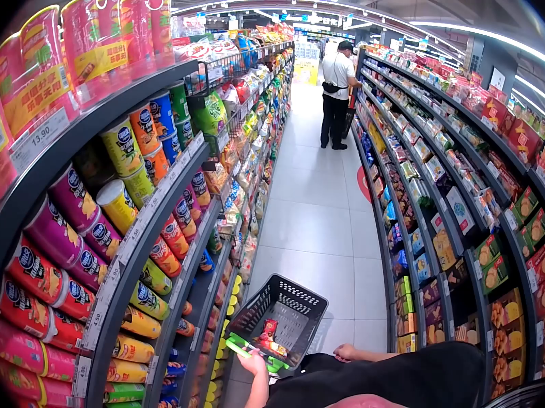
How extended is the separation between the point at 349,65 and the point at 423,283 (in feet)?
8.095

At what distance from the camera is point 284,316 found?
133.7cm

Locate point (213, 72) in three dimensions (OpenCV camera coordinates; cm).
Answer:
(-17.9, -39.9, 52.2)

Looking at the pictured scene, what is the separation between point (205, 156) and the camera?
627 millimetres

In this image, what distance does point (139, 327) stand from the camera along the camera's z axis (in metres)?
0.372

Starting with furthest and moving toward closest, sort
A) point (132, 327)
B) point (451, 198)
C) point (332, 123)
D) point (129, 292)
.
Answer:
1. point (332, 123)
2. point (451, 198)
3. point (132, 327)
4. point (129, 292)

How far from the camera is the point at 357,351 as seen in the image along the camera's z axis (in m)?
0.537

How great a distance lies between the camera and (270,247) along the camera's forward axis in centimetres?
177.7

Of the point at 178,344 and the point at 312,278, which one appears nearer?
the point at 178,344

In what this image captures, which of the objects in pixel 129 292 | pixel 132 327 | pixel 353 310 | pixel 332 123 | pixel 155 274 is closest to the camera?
pixel 129 292

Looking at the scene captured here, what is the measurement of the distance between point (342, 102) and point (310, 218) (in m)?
1.659

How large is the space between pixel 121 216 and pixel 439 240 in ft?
5.324

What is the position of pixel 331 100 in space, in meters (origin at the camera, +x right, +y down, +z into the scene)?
(0.764, -1.373, 2.446)

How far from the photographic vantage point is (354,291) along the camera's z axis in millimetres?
1575

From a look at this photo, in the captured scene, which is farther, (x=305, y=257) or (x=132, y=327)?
(x=305, y=257)

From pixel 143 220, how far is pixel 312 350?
140.4cm

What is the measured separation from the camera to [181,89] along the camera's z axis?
0.464 m

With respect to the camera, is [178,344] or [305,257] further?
[305,257]

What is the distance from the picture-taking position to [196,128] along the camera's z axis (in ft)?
2.323

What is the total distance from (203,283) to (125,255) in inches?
23.12

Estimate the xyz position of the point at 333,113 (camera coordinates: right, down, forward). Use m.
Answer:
(0.851, -1.293, 2.688)

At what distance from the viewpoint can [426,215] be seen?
1320 millimetres

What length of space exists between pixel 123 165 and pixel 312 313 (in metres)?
1.330
